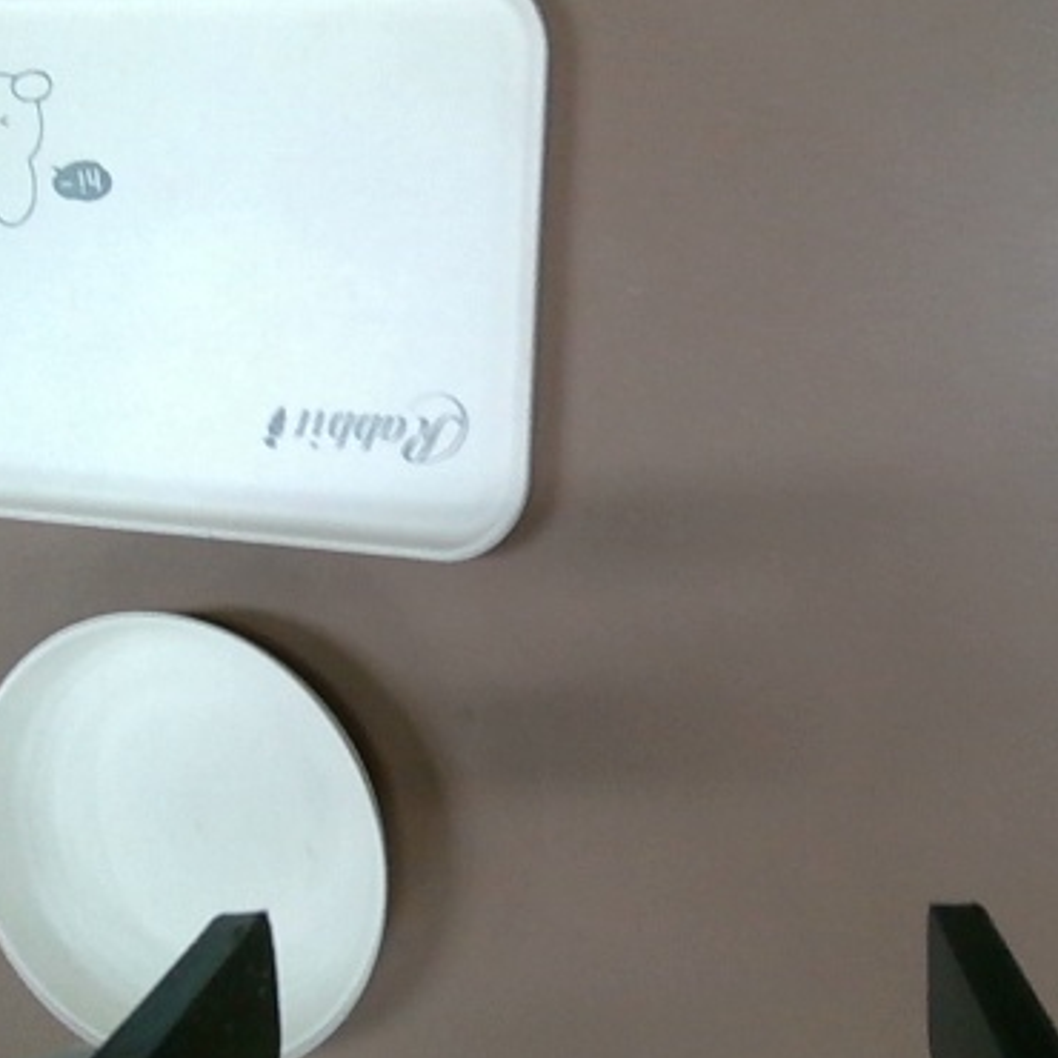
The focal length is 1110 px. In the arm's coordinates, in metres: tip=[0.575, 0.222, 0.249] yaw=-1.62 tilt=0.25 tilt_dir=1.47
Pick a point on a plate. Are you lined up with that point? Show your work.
Plate: pixel (164, 779)
Spot straight below the gripper: (805, 620)
Offset right in the image ≈ -0.268 m
Offset up in the image ≈ -0.075 m
Image right, in the arm's axes = (cos(yaw), sin(yaw)) = (cos(-1.62), sin(-1.62)) = (-0.049, -0.999)
Image up, in the arm's axes = (-sin(yaw), cos(yaw)) = (0.999, -0.049)
Move = offset right × image right + offset up × image up = -0.268 × (-0.049, -0.999) + (-0.075) × (0.999, -0.049) = (-0.062, 0.271) m
Target = tip + move = (0.575, 0.222) + (-0.062, 0.271) = (0.513, 0.493) m
Length of the move = √((-0.062)² + 0.271²) = 0.278 m
Lined up (within 0.02 m)? 0.278 ≥ 0.02, so no
